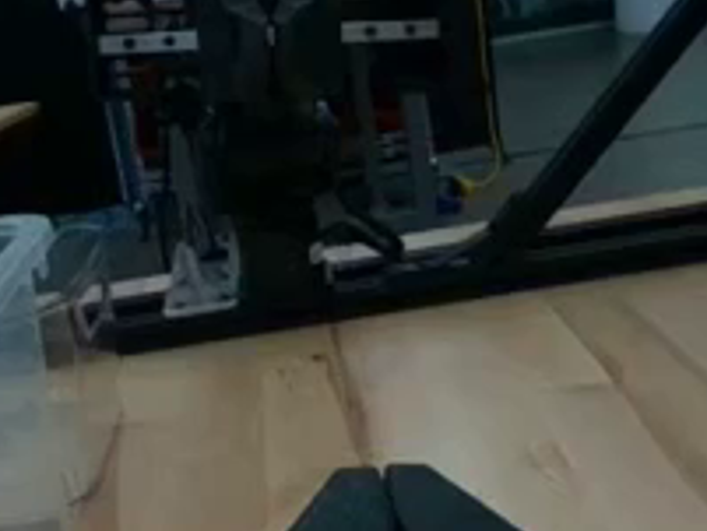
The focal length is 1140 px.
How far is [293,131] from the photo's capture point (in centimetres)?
72.5

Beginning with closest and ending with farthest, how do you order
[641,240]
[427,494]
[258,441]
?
[427,494], [258,441], [641,240]

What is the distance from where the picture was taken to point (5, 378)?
41.4 centimetres

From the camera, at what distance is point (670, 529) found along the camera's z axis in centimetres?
46.9

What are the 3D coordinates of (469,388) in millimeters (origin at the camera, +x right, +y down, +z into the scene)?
(62, 68, 628)

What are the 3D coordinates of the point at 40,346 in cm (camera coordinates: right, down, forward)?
(-13.2, 3.4, 46.9)

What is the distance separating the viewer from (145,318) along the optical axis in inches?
30.30

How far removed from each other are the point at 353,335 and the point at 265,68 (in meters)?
0.233

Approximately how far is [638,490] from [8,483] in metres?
0.266

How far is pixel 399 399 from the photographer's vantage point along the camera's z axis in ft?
2.071

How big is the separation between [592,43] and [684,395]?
4046 mm

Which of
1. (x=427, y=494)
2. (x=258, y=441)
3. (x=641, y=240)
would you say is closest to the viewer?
(x=427, y=494)

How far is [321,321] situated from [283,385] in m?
0.104

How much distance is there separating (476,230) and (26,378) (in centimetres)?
45.1

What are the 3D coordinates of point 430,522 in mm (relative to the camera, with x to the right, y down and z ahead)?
(6, 20, 90)

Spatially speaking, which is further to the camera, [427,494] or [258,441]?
[258,441]

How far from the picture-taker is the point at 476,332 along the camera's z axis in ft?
2.331

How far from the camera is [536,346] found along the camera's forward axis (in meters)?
0.678

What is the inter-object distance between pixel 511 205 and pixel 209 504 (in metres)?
0.328

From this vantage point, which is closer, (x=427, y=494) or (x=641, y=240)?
(x=427, y=494)

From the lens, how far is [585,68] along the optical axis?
14.612 ft

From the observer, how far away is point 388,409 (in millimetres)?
617
